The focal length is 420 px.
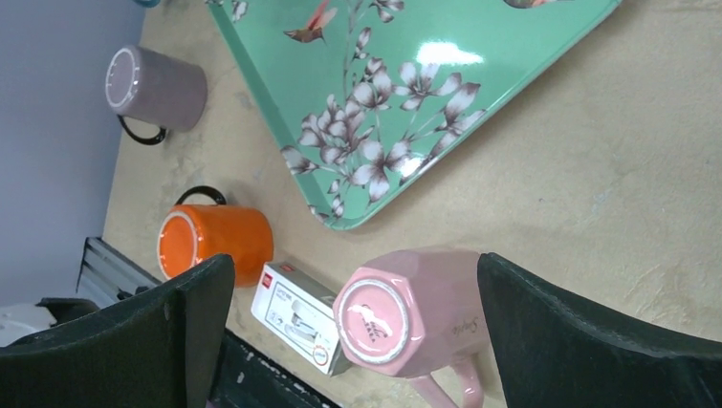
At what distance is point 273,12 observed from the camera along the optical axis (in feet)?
1.517

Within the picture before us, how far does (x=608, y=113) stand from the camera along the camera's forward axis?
10.67 inches

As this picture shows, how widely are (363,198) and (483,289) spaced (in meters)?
0.234

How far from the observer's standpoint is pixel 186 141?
0.547m

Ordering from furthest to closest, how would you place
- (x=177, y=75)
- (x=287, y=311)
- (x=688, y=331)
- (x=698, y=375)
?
(x=177, y=75) > (x=287, y=311) > (x=688, y=331) > (x=698, y=375)

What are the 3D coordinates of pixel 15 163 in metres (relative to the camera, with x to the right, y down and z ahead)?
(-0.491, -0.057, 0.584)

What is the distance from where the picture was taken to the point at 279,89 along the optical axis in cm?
44.6

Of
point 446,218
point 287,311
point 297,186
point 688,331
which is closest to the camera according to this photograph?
point 688,331

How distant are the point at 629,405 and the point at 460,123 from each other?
278mm

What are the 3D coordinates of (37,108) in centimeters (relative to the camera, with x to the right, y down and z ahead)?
(-46.0, -13.6, 58.7)

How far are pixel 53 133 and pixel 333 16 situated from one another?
47.7cm

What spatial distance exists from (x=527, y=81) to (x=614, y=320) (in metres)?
0.234

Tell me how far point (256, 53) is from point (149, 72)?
0.125 metres

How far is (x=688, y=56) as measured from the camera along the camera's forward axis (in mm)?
249

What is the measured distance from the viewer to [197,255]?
374 mm

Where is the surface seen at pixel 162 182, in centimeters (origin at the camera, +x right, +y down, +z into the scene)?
(-27.7, -2.9, 57.5)

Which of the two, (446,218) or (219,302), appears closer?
(219,302)

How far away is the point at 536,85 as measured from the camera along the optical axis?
0.299 m

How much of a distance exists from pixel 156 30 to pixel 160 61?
0.167 meters

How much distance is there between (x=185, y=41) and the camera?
567mm

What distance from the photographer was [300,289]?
36.6cm

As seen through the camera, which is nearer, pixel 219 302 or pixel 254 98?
pixel 219 302
